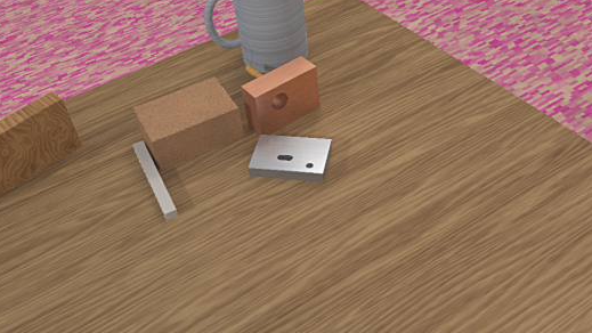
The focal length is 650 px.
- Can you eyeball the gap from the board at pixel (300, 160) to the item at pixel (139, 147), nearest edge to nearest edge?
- 3.1 inches
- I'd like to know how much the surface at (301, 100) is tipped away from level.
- 90 degrees
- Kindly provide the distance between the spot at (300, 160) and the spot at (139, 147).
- 6.8 inches
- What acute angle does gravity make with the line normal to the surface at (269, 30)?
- 90 degrees
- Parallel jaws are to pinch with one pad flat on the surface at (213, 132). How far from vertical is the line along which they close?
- 90 degrees
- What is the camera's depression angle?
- 44 degrees
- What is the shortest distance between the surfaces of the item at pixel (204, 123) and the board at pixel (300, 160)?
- 0.8 inches
